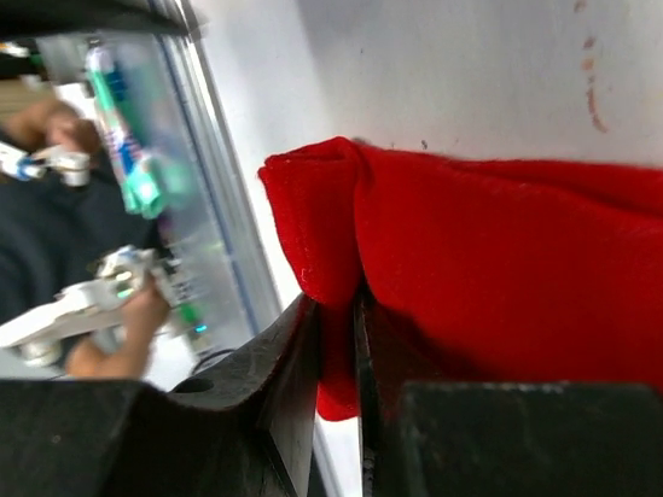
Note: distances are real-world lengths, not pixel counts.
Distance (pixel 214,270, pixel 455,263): 382 mm.
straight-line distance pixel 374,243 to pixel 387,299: 15 mm.
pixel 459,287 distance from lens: 101 mm.
